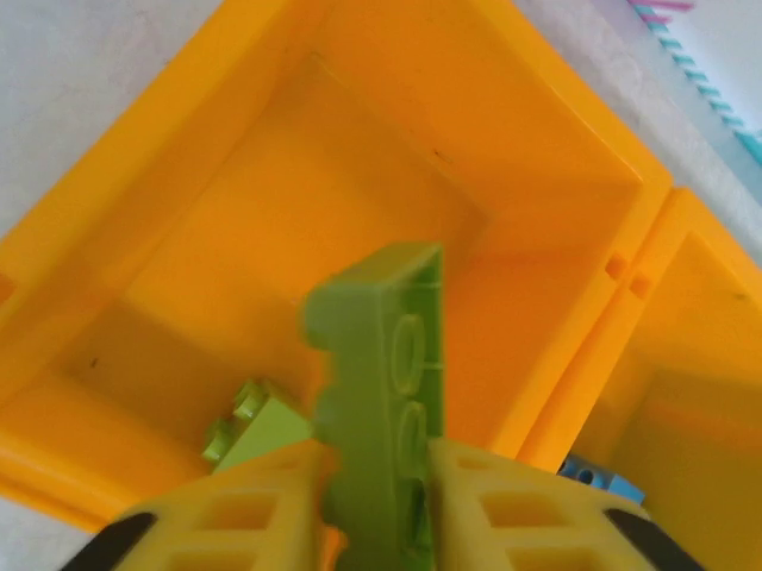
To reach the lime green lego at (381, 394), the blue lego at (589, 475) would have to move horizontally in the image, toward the left.
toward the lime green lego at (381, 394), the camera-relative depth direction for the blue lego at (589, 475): closer
